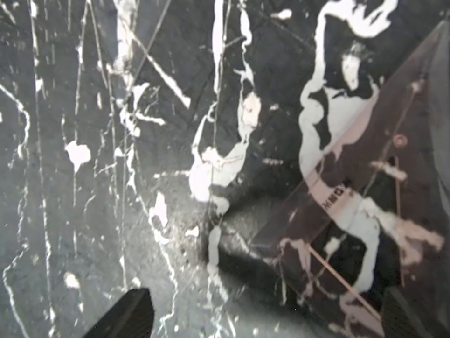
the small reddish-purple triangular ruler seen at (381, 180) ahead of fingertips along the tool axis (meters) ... 0.02
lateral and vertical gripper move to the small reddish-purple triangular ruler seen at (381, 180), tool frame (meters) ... right by 0.03; up by 0.03
